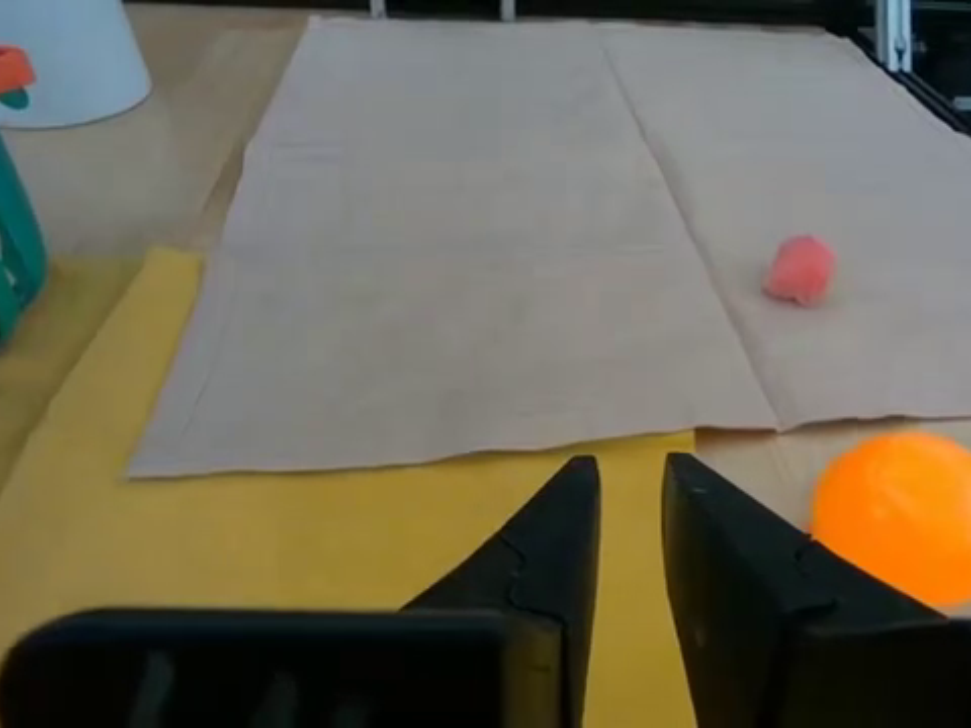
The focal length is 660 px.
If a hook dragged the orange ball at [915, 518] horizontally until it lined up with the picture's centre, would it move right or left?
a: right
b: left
b
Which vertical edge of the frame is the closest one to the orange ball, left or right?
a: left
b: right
b
